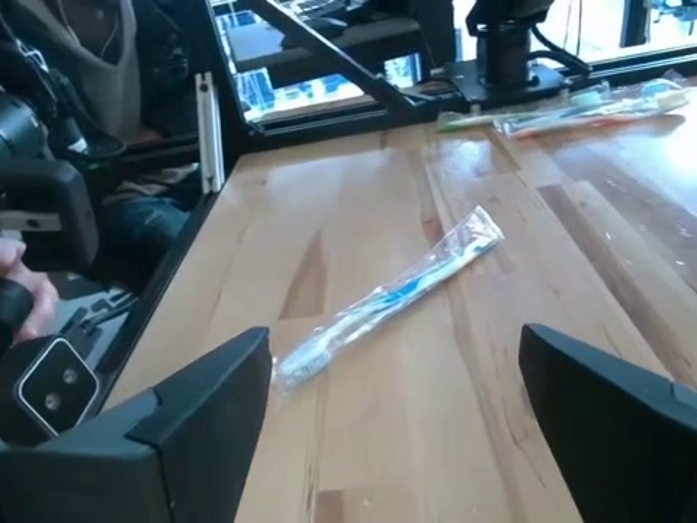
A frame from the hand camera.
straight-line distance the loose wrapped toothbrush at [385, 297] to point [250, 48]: 0.737 m
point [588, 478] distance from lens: 0.080 m
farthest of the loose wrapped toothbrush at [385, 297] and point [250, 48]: point [250, 48]
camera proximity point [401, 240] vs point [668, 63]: point [401, 240]
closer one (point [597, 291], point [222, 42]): point [597, 291]
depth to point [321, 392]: 0.259 m
